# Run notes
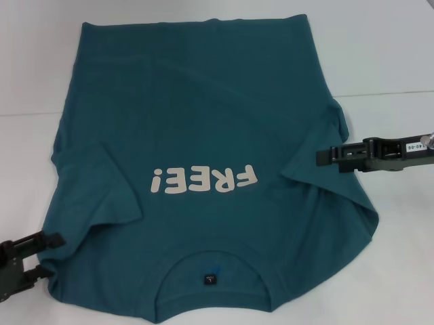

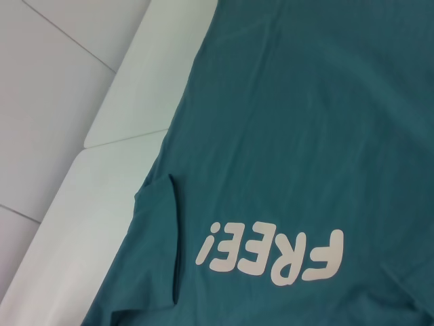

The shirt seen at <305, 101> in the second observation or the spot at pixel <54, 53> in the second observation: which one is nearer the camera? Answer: shirt seen at <305, 101> in the second observation
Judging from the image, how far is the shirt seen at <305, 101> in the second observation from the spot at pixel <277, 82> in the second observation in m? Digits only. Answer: 0.069
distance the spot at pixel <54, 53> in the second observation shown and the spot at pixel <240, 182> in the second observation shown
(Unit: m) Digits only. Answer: 0.636
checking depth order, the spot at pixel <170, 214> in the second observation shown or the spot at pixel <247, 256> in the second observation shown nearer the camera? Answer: spot at pixel <247, 256> in the second observation shown
